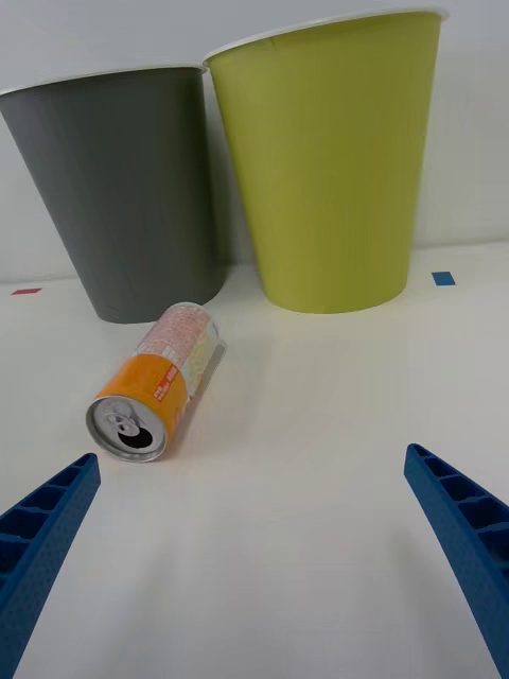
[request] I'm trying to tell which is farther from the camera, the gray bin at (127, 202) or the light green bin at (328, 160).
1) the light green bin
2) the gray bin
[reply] 2)
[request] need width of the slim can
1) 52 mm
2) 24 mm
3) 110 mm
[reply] 1)
